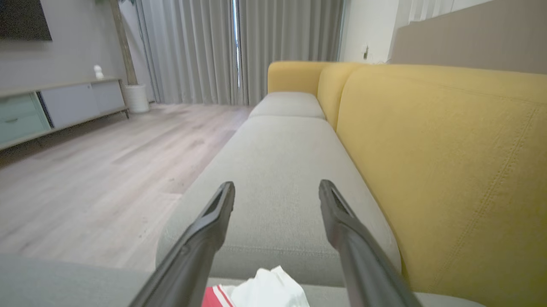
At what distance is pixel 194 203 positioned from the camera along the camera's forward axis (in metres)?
0.539

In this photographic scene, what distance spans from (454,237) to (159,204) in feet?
3.853

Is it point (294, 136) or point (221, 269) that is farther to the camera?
point (294, 136)

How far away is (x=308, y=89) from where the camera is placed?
7.796ft

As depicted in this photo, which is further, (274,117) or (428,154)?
(274,117)

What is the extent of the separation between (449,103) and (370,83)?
49.0cm

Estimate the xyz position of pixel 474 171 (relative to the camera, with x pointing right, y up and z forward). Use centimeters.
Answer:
(32.1, -0.1, 32.6)

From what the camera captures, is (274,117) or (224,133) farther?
(224,133)

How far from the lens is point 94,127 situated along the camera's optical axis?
90.39 inches

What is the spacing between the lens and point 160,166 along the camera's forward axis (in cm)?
146.5

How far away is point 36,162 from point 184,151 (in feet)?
3.573

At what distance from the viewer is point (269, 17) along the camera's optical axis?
9.334 feet

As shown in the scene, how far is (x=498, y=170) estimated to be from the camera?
299 millimetres

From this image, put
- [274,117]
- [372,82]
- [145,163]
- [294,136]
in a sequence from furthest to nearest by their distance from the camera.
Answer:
[145,163] > [274,117] > [294,136] > [372,82]

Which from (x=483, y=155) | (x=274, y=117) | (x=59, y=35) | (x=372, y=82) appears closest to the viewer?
(x=483, y=155)

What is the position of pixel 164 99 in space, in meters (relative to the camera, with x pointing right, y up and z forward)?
(-1.821, 1.195, 3.488)

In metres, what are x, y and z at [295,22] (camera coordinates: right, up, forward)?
(0.301, 2.035, 2.839)

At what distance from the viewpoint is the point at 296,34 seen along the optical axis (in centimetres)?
290.7

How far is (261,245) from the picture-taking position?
0.442 meters

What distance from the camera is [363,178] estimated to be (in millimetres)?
767

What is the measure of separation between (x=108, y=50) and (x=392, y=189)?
137.08 inches

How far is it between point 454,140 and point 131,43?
3.828 m

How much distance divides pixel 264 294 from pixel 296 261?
13.6cm
